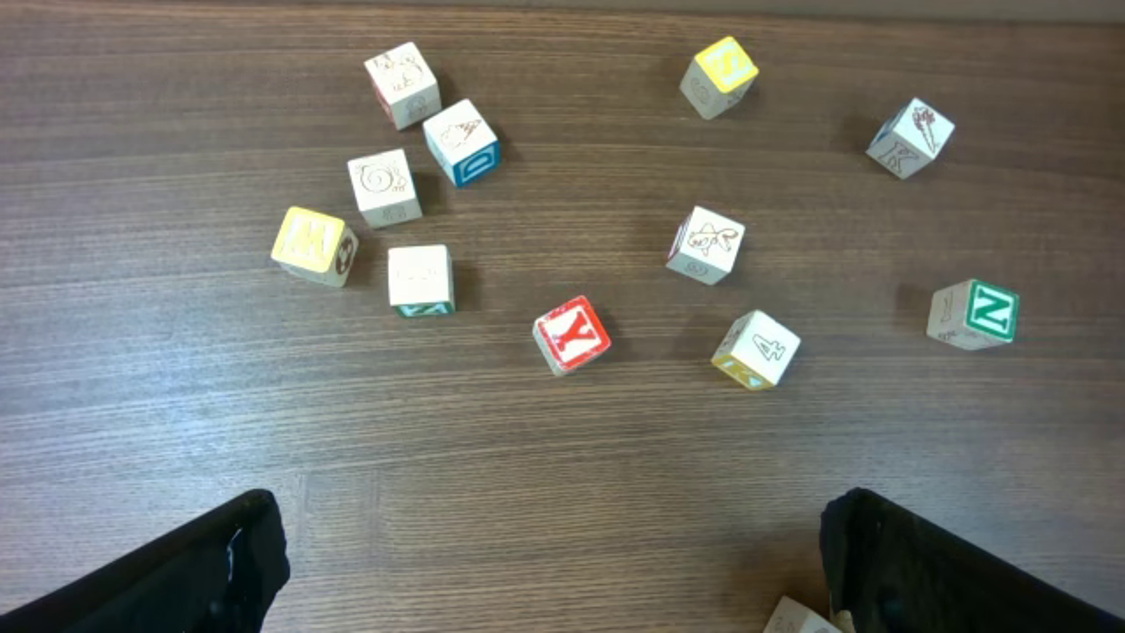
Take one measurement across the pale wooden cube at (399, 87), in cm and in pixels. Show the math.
Physical size: about 3.2 cm
Opposite edges: (379, 98), (431, 72)
Apparent size = sqrt((431 - 379)^2 + (98 - 72)^2) = 58 px
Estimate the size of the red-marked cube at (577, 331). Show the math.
Physical size: about 3.3 cm
Opposite edges: (541, 352), (598, 320)
Apparent size = sqrt((598 - 541)^2 + (352 - 320)^2) = 65 px
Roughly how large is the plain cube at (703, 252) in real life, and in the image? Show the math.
Physical size: about 3.6 cm
Opposite edges: (694, 276), (719, 214)
Apparent size = sqrt((719 - 694)^2 + (276 - 214)^2) = 67 px
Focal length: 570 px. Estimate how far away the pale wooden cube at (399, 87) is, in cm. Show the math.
Distance = focal length * physical size / apparent size = 570 * 3.2 / 58 = 31.4 cm
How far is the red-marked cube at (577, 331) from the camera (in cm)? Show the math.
Distance = focal length * physical size / apparent size = 570 * 3.3 / 65 = 28.9 cm
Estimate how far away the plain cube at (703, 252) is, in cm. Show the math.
Distance = focal length * physical size / apparent size = 570 * 3.6 / 67 = 30.6 cm
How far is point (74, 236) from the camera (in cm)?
30.9
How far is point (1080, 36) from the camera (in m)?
0.407
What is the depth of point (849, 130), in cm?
37.0
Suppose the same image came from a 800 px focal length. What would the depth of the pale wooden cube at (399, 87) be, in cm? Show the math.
Distance = focal length * physical size / apparent size = 800 * 3.2 / 58 = 44.1 cm
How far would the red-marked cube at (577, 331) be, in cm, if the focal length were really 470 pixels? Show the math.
Distance = focal length * physical size / apparent size = 470 * 3.3 / 65 = 23.9 cm
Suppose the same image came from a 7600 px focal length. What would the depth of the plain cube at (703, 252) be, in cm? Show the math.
Distance = focal length * physical size / apparent size = 7600 * 3.6 / 67 = 408.4 cm
